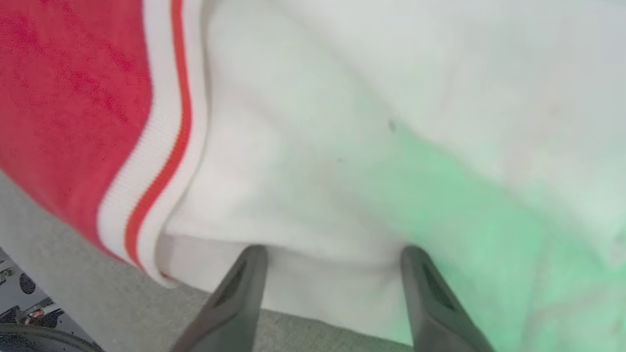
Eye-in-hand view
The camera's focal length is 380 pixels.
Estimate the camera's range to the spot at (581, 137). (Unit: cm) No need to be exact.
Roughly 7cm.
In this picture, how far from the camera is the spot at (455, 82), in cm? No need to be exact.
Roughly 8cm.
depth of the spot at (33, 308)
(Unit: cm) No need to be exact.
Roughly 39cm.
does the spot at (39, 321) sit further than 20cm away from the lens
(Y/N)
Y.
